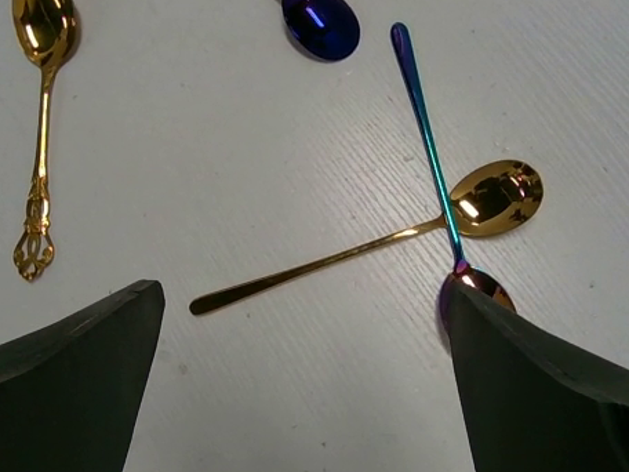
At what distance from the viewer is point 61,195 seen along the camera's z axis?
0.341 meters

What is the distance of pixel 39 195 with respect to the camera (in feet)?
1.118

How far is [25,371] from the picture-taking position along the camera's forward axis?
0.085 meters

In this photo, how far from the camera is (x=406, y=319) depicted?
303 millimetres

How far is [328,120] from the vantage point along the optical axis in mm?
331

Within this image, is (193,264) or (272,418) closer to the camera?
(272,418)

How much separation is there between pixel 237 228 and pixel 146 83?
0.116 meters

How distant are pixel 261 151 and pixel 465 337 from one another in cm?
22.6

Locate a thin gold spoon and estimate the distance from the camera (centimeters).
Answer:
[340, 258], 31.2 centimeters

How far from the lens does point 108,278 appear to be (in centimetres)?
32.7

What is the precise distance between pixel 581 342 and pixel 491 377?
0.213m

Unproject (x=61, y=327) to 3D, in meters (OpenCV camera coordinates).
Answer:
(-0.050, 0.018, 0.107)

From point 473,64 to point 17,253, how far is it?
30.4cm

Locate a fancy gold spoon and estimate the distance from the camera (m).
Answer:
(43,21), 0.345 m

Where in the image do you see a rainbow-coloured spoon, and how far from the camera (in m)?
(425, 131), 0.321 m

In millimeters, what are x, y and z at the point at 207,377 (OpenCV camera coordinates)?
(-61, 81, 309)

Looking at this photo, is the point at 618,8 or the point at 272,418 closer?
the point at 272,418

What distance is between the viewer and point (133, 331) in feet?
0.425

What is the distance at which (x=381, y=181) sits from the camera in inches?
12.62

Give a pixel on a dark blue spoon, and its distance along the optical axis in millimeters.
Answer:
[319,20], 332 millimeters

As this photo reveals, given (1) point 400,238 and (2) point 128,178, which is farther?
(2) point 128,178
